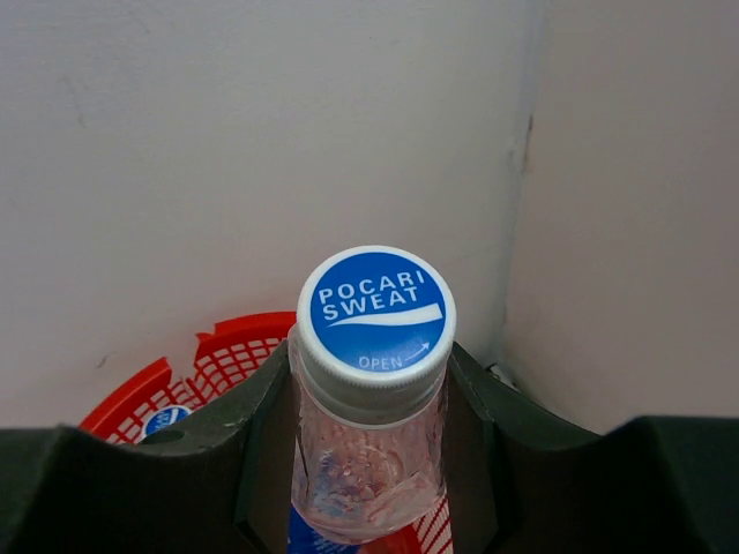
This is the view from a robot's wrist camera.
Please report the distance between the lens and the bin at (x=240, y=360). (Unit: inches) Leave out the unit.

11.9

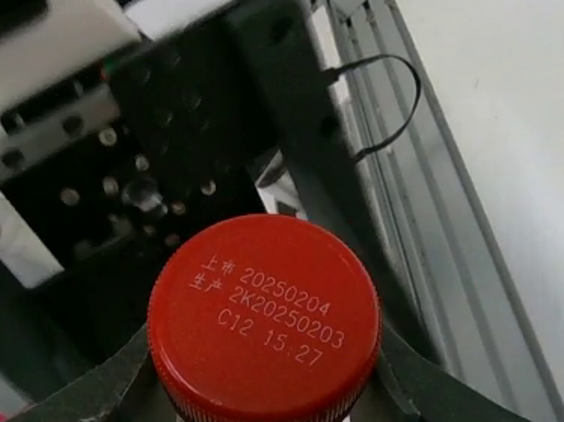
Please report the distance between the lens and the red-capped bottle at (x=266, y=314). (Unit: inches) Leave out the unit.

4.0

